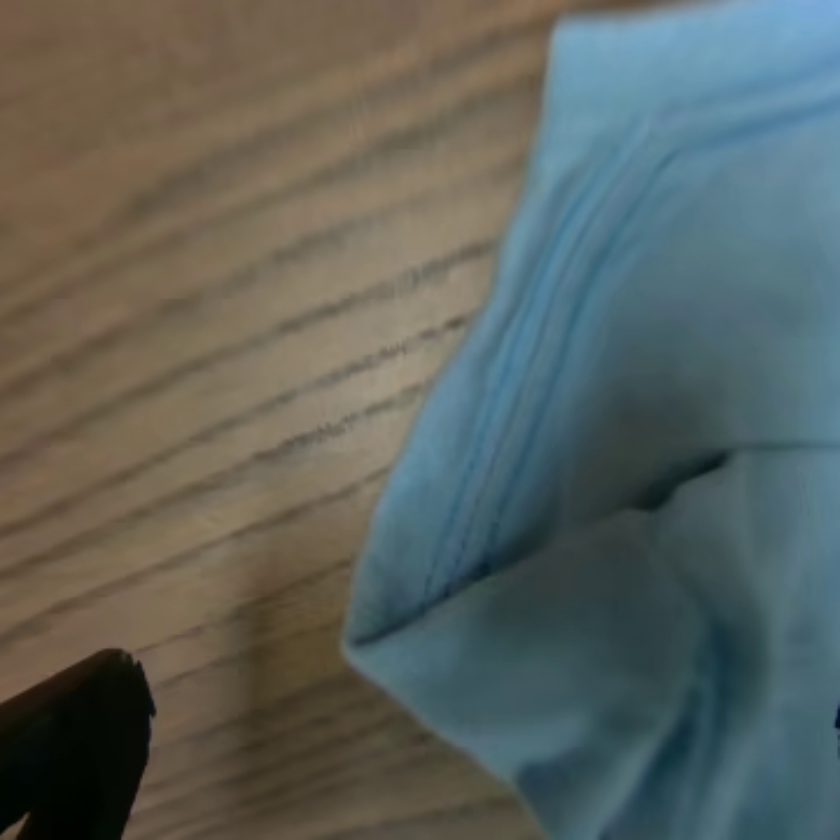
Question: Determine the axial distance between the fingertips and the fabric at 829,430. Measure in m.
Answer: 0.045

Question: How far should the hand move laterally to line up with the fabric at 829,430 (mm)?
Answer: 57 to the right

